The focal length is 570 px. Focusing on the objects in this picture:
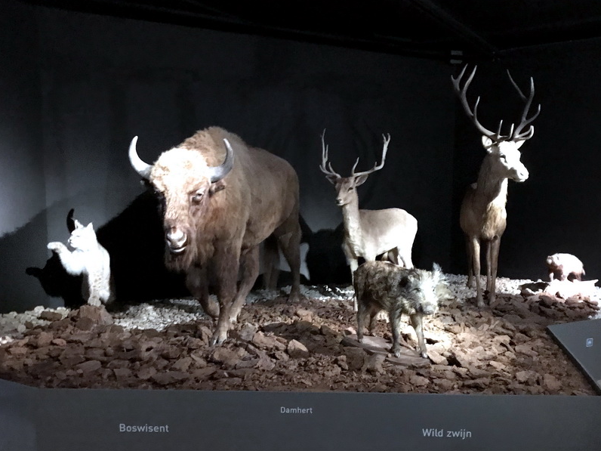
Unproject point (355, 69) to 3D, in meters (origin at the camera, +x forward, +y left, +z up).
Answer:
(6.72, -0.66, 1.83)

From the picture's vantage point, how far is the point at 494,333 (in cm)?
445

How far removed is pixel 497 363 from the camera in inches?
146

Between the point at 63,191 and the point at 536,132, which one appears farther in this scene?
the point at 536,132

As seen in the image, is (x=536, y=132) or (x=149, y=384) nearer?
(x=149, y=384)

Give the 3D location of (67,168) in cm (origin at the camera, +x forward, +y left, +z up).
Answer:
(550, 221, 54)

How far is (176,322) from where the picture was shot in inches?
195

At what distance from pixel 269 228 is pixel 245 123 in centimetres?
170

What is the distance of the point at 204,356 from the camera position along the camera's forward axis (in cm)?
383

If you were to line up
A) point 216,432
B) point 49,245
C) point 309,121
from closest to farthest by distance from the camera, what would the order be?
point 216,432, point 49,245, point 309,121

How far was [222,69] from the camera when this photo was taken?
6080mm

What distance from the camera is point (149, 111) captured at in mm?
5785

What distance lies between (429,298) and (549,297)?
2.70 m

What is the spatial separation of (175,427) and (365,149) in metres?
4.65

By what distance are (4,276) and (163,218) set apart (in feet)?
7.55

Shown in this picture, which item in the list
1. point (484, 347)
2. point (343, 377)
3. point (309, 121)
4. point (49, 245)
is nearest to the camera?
point (343, 377)

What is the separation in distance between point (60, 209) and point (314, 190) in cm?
273

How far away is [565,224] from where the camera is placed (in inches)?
263

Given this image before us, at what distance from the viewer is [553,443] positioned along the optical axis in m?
2.79

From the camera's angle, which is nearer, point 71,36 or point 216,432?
point 216,432

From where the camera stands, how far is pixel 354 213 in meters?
5.33

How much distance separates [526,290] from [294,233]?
2563 mm

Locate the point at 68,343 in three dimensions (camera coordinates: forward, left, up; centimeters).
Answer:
(419, 170, -86)
